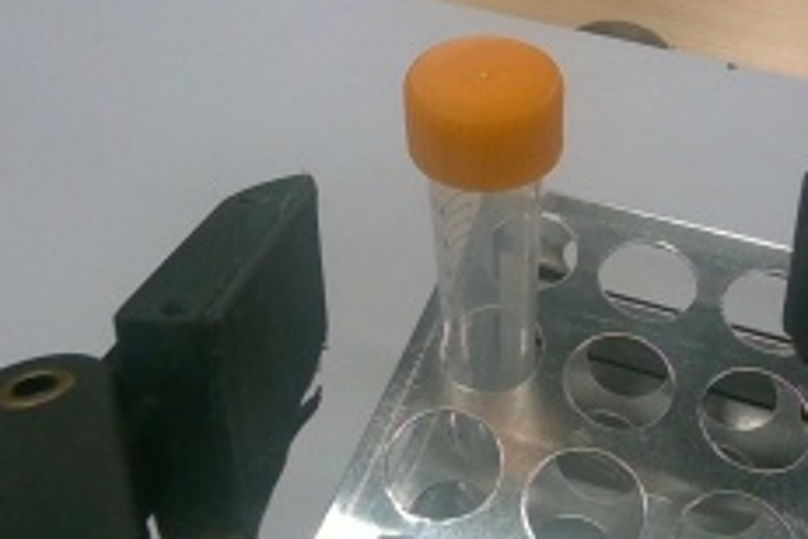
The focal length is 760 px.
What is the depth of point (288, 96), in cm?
28.7
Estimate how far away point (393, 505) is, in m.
0.119
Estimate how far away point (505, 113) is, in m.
0.093
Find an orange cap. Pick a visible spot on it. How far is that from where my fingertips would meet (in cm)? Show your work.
Where the fingertips would meet: at (562, 292), depth: about 11.2 cm
Orange cap: at (484, 85), depth: about 9.5 cm
Forward = object depth - fingertip depth = 9.5 - 11.2 = -1.7 cm
Right of the fingertips: about -1.1 cm
Down from the fingertips: about -2.7 cm
Total distance = sqrt(forward^2 + right^2 + down^2) = sqrt((-1.7)^2 + (-1.1)^2 + (-2.7)^2) = 3.4 cm
